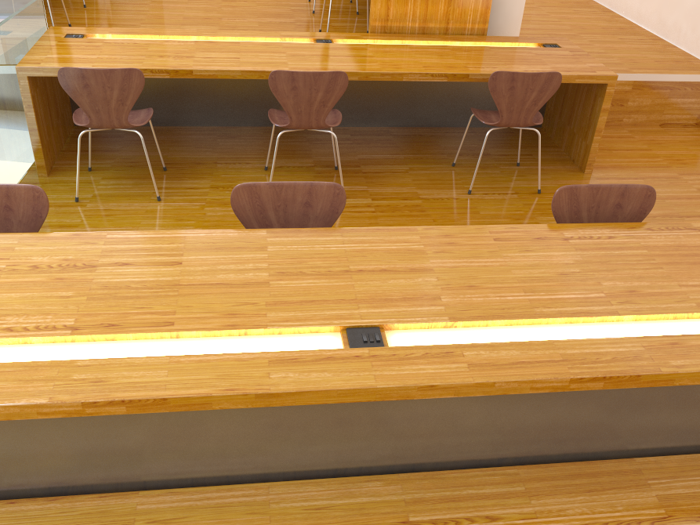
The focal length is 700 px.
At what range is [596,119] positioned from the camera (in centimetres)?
403

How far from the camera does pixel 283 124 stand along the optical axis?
3.53m

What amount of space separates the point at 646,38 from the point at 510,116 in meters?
2.57

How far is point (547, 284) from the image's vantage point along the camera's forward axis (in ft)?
6.80

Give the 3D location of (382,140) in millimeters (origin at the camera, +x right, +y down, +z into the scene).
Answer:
(206, -780, 4451)

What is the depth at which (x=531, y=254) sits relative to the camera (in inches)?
87.0

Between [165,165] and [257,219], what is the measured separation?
5.67ft

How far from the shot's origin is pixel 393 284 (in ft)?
6.65

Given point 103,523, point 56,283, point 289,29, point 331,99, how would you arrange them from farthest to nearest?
point 289,29 → point 331,99 → point 56,283 → point 103,523

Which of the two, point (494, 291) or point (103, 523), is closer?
point (103, 523)

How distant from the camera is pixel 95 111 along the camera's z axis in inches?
132

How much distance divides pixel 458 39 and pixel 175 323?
3148mm

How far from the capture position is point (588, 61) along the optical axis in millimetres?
4071

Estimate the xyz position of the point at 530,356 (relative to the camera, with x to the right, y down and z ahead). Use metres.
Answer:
(0.46, 0.24, 1.78)

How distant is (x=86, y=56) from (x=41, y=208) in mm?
1686

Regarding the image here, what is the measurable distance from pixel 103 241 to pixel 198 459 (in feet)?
2.57

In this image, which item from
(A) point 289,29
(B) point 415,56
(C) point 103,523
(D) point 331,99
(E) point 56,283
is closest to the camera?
(C) point 103,523

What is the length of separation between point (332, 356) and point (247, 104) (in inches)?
119

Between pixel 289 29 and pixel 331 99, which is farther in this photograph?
pixel 289 29

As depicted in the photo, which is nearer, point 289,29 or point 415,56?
point 415,56

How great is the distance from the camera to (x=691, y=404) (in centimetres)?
186

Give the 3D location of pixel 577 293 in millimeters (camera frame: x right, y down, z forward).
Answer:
(667, 91, 2040)

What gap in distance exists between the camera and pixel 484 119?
382 centimetres
